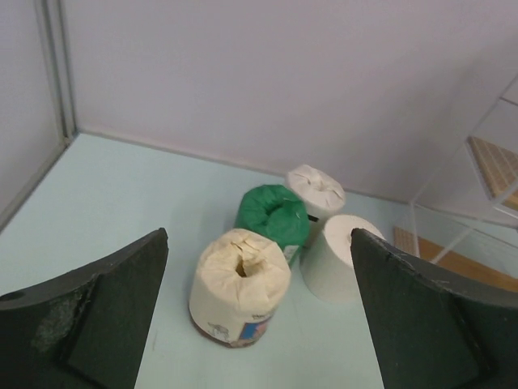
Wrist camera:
**As seen in the frame, should the labelled white roll at x=322, y=194 be carried up or down to reach the bare white roll at x=326, y=267?**
down

**For avoiding the labelled white roll at x=322, y=194, which lateral direction is correct for the gripper?**
left

**Relative to the bare white roll at x=326, y=267, is the gripper on the right or the left in this photo?**
left

